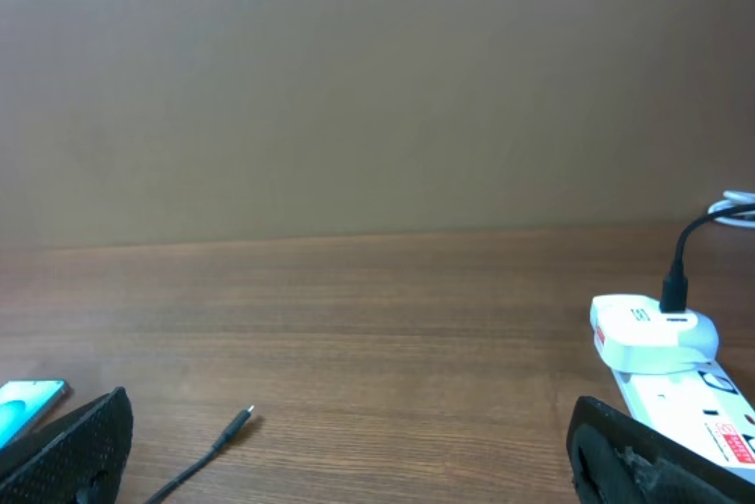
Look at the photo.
the phone at column 21, row 401 distance from viewpoint - 39.3 centimeters
lateral correction for the phone at column 21, row 401 - 28.9 centimeters to the left
left or right the white adapter at column 652, row 342 - right
